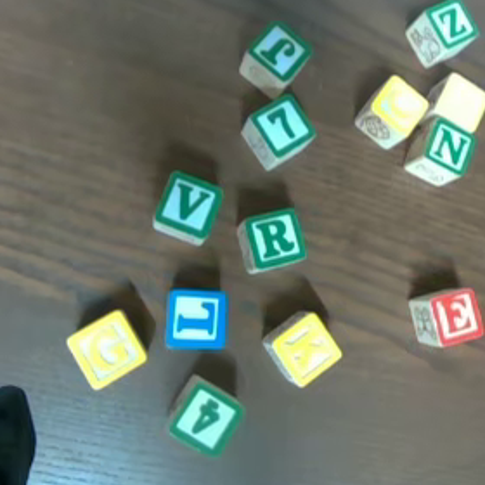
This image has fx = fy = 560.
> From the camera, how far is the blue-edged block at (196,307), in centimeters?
29.7 centimeters
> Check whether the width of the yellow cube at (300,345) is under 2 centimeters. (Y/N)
N
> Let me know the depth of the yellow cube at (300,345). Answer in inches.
12.1 inches
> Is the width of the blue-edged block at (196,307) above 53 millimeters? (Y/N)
N
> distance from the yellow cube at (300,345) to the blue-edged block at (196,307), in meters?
0.060 meters
